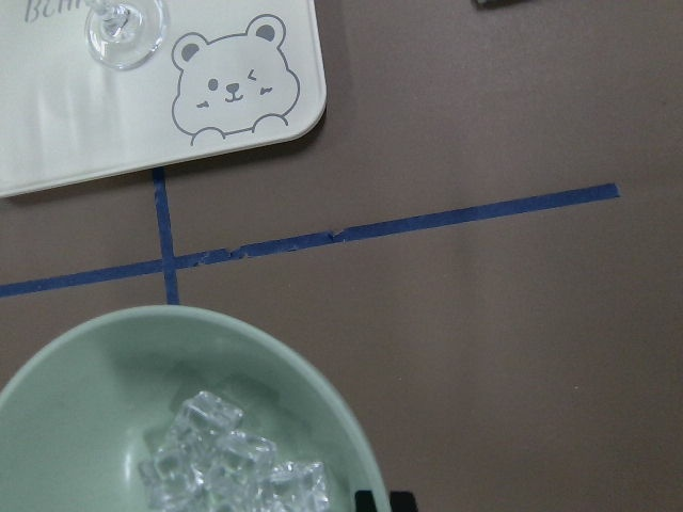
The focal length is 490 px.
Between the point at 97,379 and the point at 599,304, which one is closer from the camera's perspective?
the point at 97,379

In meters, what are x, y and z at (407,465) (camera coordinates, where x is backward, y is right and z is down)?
(-0.342, 0.045, 0.147)

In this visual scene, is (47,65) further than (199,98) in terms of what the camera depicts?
Yes

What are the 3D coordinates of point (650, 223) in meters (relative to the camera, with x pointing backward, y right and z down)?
(-0.325, 0.203, -0.020)

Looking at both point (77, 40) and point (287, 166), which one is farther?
point (77, 40)

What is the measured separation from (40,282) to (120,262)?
0.238 ft

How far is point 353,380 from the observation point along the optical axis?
0.352m

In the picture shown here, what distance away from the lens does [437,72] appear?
35.5 centimetres

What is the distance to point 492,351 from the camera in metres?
0.338

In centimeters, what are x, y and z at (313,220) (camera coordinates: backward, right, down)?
(-36.4, -2.2, -2.5)

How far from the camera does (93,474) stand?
0.618 feet

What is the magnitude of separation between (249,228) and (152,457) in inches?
8.09

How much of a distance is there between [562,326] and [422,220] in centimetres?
11.9

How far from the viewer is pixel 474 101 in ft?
1.146

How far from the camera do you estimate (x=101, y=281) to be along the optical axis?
1.277ft

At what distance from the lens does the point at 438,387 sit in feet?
1.122

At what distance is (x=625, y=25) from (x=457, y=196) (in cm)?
16.2

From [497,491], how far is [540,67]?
0.957 ft

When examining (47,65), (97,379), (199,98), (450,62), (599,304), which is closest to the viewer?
(97,379)

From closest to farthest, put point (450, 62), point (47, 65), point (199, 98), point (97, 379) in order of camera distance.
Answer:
point (97, 379)
point (450, 62)
point (199, 98)
point (47, 65)

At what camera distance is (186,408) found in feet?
0.629

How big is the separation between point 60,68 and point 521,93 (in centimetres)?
36.5

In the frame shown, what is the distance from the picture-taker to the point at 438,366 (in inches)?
13.49
